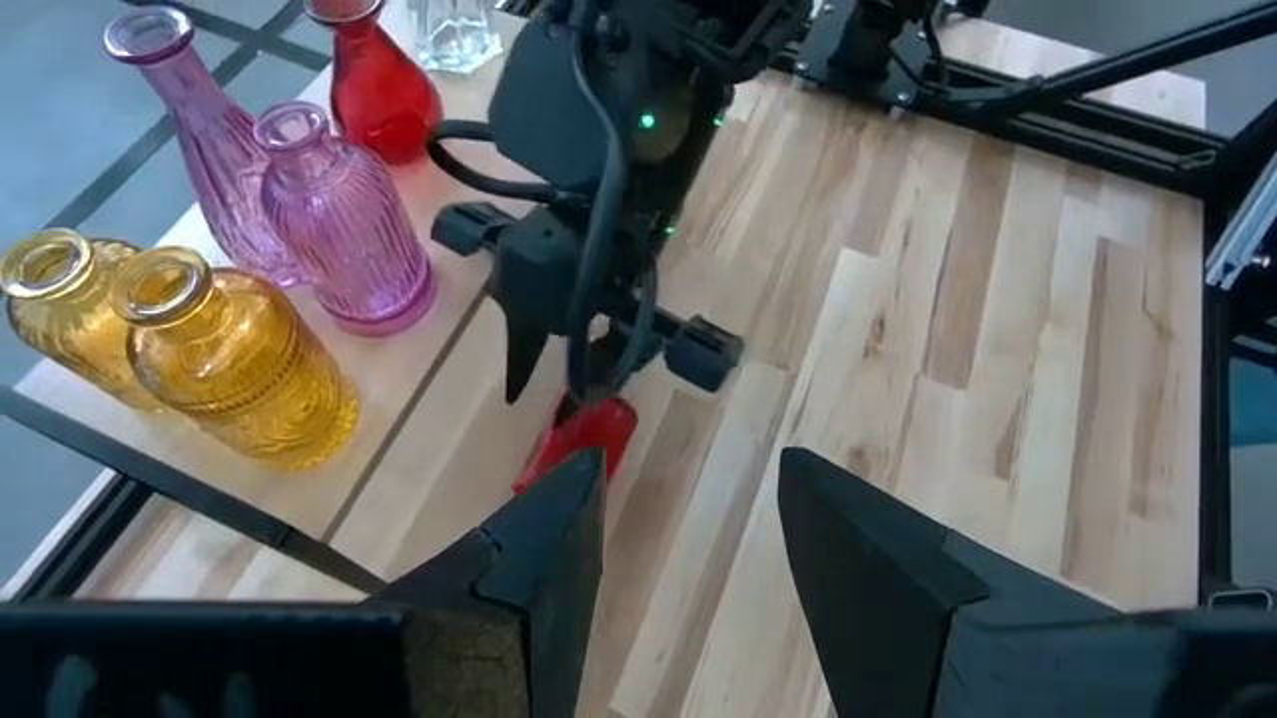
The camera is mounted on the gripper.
Prompt: If rows were numbered upward starting from the bottom edge, which of the yellow vase seen at (232, 361) or the red vase seen at (388, 106) would be in a higher-numbered row?
Response: the red vase

Prompt: Which side of the image centre is crowded by the pink vase seen at (330, 198), right or left?
Response: left

Prompt: Judging sizes from this photo as if everything were the same distance away, would you underestimate or overestimate the size of the yellow vase seen at (232, 361) relative to the red vase seen at (388, 106)?
Response: overestimate

Prompt: If the red vase seen at (388, 106) is ranked as less distant from the camera than the yellow vase seen at (232, 361), is that ranking wrong or correct?
Response: wrong

